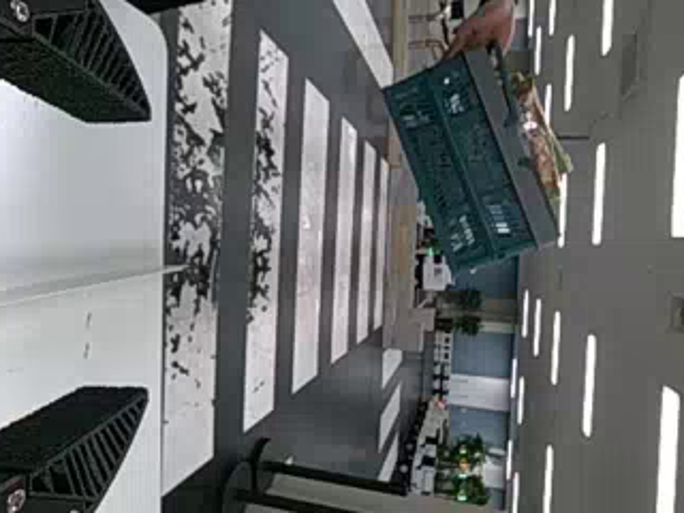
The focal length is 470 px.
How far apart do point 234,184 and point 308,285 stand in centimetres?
137.2

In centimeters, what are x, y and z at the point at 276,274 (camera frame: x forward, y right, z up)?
(297.1, -42.2, -11.6)

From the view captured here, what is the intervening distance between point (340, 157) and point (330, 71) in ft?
2.53

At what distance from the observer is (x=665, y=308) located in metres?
3.83

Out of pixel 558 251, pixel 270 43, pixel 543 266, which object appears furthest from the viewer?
pixel 543 266

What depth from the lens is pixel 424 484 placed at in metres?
8.96

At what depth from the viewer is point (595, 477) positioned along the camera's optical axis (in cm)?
554.6

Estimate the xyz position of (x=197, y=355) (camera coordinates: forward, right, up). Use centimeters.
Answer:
(213.6, -67.4, -46.4)

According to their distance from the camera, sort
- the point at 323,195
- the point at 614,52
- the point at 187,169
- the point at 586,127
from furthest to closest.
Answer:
1. the point at 586,127
2. the point at 614,52
3. the point at 323,195
4. the point at 187,169

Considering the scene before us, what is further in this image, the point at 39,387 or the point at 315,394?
the point at 315,394

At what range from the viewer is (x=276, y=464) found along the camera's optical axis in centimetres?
284.2

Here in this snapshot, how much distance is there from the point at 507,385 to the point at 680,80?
1285.4 cm

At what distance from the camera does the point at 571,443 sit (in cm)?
670.3

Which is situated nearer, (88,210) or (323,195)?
(88,210)

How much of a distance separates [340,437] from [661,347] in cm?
299.1

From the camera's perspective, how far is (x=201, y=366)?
7.112 feet

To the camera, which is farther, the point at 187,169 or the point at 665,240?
the point at 665,240

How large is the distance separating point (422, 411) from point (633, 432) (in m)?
8.59

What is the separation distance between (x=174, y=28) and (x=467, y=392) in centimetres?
1537.7

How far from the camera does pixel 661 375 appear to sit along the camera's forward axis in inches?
150.88

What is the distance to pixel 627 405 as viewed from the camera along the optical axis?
4.63 m

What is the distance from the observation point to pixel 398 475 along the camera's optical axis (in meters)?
8.45

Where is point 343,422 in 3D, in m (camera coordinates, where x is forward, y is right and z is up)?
(4.801, 0.006, -1.714)
